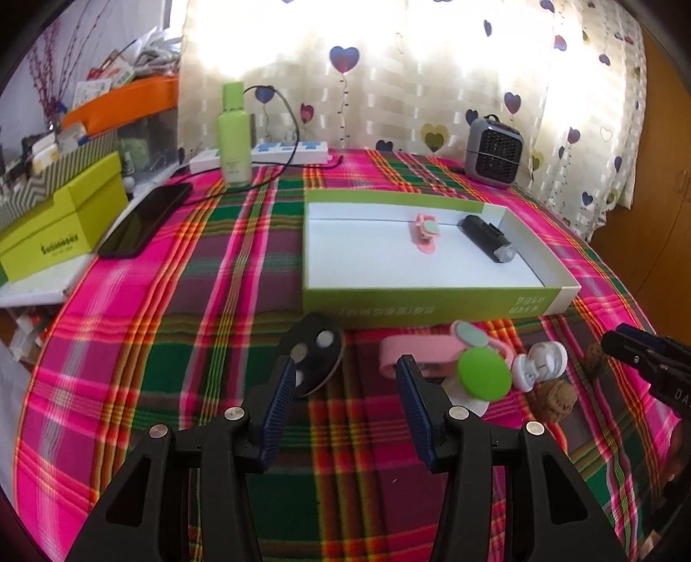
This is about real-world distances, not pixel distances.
- distance from point (256, 108) to point (212, 251)?
- 44.5 cm
- distance from point (228, 170) to point (461, 250)?
- 30.9 cm
- distance from point (357, 326) to point (299, 175)?
- 28.9 cm
- Checking: how far is point (238, 231) from my camera right now?
- 24.7 cm
- From where the camera stands, is point (212, 251) or point (228, 170) closer?
- point (212, 251)
- Tell me whether point (256, 108) is closer to the camera than point (299, 175).
- no
- So how far away from us is point (461, 250) in this picture?
- 24.7 cm
- Determine whether point (357, 326) is positioned at a distance of less than 9.7 cm from the camera.
- no
